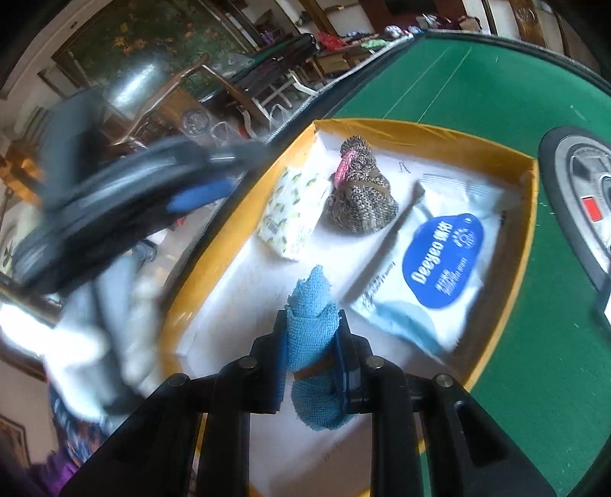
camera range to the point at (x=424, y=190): 5.9 inches
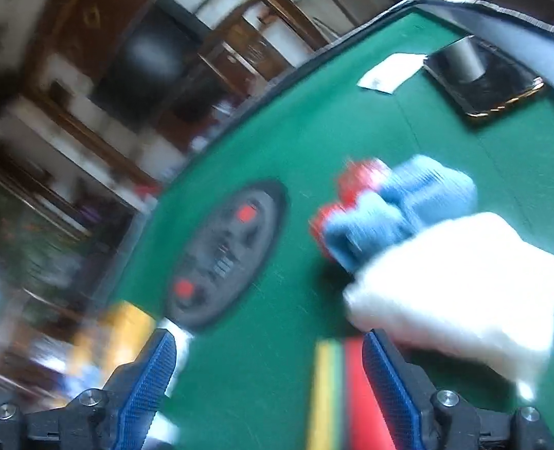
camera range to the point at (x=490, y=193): 7.4 inches
